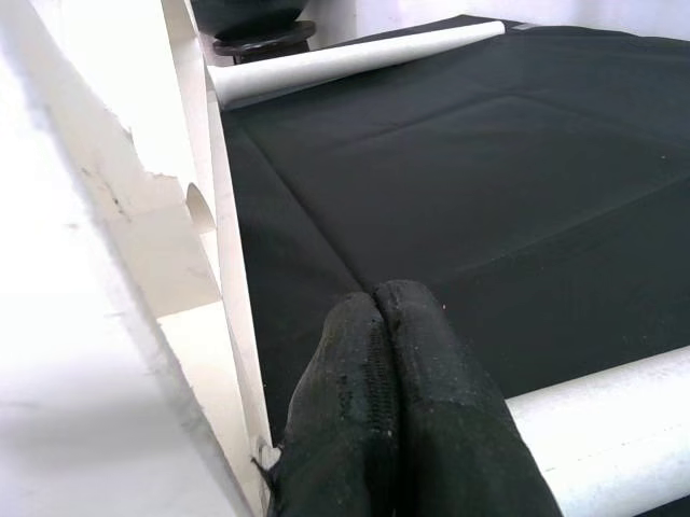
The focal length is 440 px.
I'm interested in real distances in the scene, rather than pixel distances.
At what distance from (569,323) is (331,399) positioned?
0.596ft

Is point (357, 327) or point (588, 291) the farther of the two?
point (588, 291)

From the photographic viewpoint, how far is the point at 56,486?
0.214 feet

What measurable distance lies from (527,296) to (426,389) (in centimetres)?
18.4

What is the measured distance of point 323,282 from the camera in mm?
259

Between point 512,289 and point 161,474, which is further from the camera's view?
point 512,289

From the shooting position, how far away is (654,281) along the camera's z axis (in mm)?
220

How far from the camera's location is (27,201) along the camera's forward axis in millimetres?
48

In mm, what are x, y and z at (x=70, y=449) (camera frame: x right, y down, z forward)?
(-39, 27, 61)

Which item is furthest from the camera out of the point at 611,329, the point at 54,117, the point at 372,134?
the point at 372,134

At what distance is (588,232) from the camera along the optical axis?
26.3 cm

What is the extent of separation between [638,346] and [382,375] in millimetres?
177

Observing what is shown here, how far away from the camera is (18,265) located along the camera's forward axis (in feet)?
0.16

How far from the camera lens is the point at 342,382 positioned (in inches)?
2.49

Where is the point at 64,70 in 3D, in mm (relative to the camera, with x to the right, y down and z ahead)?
(-44, -29, 67)

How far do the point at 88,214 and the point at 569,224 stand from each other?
278 millimetres

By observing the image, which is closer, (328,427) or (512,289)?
(328,427)

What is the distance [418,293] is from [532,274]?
0.589 ft

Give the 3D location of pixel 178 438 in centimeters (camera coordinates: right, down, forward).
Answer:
(-2.4, 2.5, 6.0)

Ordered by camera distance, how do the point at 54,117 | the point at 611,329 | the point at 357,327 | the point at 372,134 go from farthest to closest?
the point at 372,134
the point at 611,329
the point at 357,327
the point at 54,117

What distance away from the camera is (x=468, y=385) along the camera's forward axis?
63 mm

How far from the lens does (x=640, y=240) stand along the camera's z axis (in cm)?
24.8
